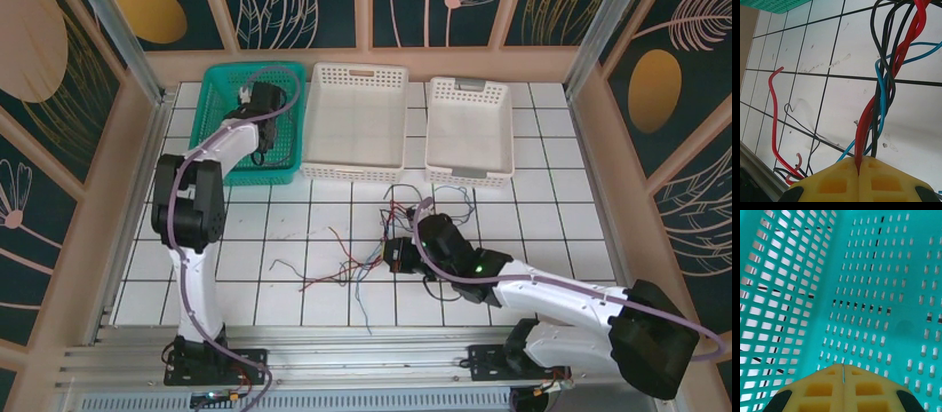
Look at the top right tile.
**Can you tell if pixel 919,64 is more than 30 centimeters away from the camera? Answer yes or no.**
No

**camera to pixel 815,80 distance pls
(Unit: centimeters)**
30.9

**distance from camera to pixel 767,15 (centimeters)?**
52.5

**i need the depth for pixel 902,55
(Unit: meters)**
0.088

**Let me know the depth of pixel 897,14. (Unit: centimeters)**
21.3

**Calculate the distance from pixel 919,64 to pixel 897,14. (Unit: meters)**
0.074

